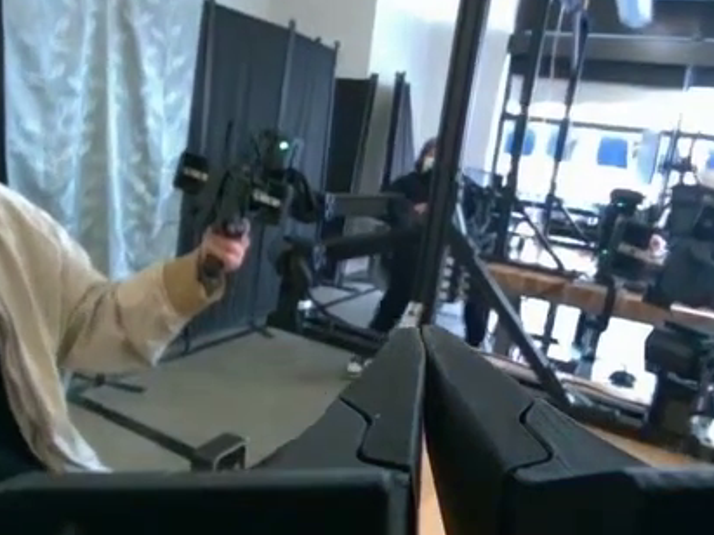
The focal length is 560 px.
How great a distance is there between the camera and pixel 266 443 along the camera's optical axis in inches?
88.83

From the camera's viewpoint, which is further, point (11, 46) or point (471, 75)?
point (11, 46)

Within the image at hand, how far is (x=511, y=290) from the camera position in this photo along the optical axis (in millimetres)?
1818

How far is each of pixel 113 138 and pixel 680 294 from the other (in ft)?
8.067

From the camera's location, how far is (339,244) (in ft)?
3.373

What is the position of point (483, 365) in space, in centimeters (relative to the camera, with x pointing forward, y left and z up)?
(8.7, -2.0, -1.5)

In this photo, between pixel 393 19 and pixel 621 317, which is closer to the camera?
pixel 621 317

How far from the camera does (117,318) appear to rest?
2.836 ft

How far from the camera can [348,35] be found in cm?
446.7

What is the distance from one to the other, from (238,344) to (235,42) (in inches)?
66.30

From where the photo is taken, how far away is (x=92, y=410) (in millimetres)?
2344

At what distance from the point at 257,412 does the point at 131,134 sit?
1.369 metres

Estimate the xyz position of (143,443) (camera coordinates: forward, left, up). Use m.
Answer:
(2.128, 0.792, -0.656)

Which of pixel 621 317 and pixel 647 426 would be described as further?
pixel 621 317

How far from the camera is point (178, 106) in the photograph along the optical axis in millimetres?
2790

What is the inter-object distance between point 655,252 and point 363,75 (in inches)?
169.14

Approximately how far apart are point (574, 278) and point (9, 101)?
2.080 meters

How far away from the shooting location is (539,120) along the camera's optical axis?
426.0cm

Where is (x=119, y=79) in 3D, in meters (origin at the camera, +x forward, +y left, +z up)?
(2.464, 1.026, 0.815)

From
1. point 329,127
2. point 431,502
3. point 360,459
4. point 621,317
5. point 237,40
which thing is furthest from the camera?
point 329,127

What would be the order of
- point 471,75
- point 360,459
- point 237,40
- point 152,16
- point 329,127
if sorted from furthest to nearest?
point 329,127
point 237,40
point 152,16
point 471,75
point 360,459

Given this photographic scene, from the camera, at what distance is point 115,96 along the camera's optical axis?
8.083 feet

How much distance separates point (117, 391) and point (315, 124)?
7.055 ft
